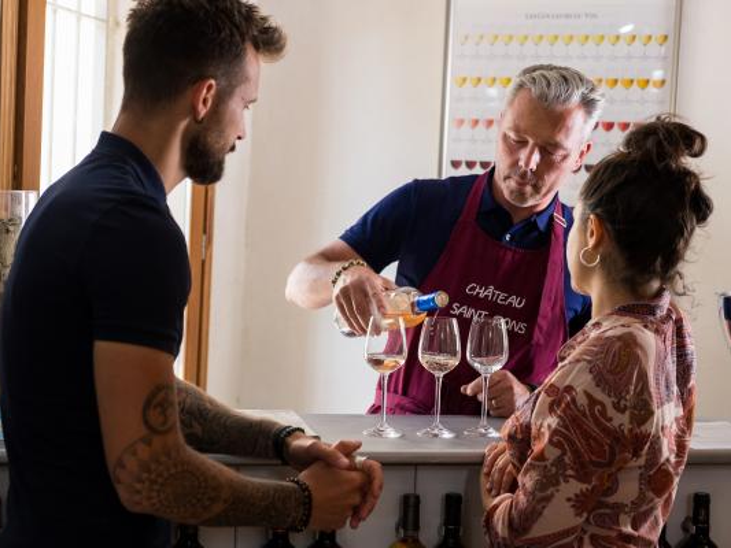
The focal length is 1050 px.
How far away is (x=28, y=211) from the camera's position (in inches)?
70.6

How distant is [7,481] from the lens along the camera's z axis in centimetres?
172

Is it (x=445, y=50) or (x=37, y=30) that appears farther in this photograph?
(x=445, y=50)

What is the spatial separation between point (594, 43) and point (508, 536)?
117 inches

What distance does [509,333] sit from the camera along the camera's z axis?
2481 millimetres

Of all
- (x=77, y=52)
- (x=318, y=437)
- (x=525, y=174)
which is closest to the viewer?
(x=318, y=437)

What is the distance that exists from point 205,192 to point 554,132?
1.87 m

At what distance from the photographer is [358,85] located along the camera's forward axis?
168 inches

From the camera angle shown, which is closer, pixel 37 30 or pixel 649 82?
pixel 37 30

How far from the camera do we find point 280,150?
4.33 meters

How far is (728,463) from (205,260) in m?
2.53

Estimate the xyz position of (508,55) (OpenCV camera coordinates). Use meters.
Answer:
(0.56, -0.86, 4.13)

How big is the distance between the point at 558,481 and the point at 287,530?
1.42ft

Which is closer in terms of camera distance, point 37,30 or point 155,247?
point 155,247

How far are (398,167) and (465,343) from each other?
1.86 meters

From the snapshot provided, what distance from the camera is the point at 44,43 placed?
2840mm

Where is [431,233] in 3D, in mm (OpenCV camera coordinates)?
(165, -102, 2646)

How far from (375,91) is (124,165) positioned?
295 cm

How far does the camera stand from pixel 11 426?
1388mm

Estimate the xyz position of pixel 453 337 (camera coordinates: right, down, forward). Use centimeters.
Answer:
(16, 12, 197)

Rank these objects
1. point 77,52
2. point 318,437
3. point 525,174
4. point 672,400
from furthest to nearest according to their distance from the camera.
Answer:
point 77,52, point 525,174, point 318,437, point 672,400

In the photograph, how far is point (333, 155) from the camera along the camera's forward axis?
4.30 metres

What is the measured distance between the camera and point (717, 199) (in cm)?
402
